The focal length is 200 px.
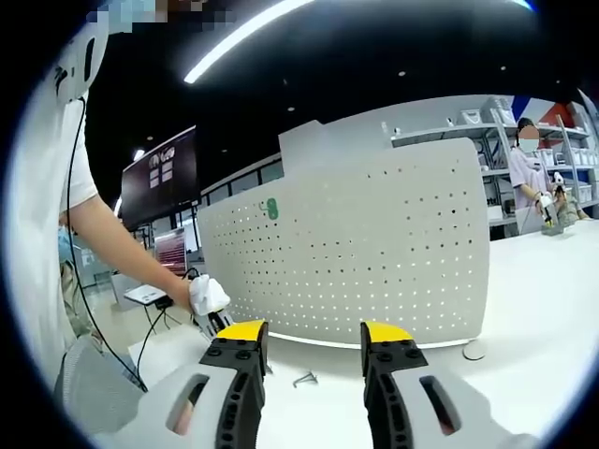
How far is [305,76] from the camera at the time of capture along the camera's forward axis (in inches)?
73.83

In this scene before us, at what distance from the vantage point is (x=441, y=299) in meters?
0.27

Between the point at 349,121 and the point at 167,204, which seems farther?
the point at 349,121

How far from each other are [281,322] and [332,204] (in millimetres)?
308

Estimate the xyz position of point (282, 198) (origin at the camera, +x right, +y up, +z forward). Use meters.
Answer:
(-0.058, 0.064, 0.394)

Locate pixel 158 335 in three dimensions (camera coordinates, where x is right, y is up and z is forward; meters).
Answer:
(-0.509, -0.351, 0.445)

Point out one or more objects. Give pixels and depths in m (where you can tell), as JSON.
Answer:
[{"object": "person", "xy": [529, 173]}, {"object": "green tag", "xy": [271, 208], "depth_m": 0.409}, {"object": "mounting plate", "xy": [374, 253], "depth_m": 0.323}, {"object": "small hook", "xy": [304, 379], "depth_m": 0.286}, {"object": "white round disc", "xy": [474, 351]}]

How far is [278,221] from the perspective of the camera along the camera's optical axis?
405mm

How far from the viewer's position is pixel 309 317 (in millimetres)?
403

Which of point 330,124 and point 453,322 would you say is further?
point 330,124

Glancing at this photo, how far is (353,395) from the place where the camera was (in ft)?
0.75

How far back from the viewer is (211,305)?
32.0cm

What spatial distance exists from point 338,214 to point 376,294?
0.16 metres

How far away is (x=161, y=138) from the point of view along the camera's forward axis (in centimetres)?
222.6

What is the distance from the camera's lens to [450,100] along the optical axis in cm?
189.9

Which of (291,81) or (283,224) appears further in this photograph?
(291,81)

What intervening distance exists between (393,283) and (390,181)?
0.565 feet

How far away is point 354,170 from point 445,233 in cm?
18.6
